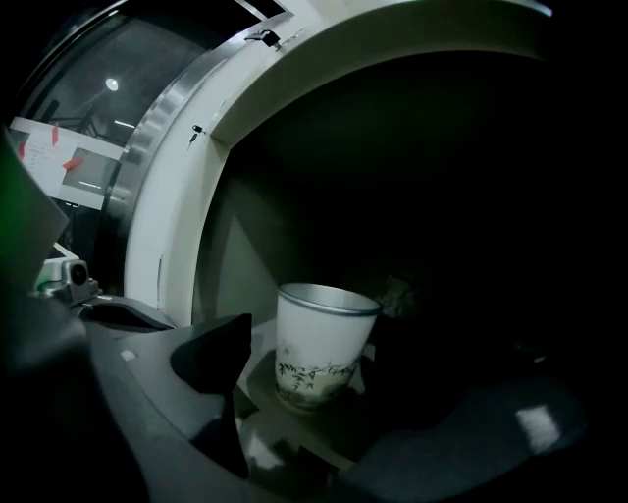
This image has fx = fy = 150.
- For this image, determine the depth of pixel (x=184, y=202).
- 4.3 in.
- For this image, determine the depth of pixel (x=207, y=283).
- 5.9 in.
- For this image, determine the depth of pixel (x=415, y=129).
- 3.0 in.
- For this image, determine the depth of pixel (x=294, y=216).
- 10.1 in.
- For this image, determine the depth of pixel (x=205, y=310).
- 5.7 in.
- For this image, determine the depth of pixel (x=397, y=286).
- 12.6 in.
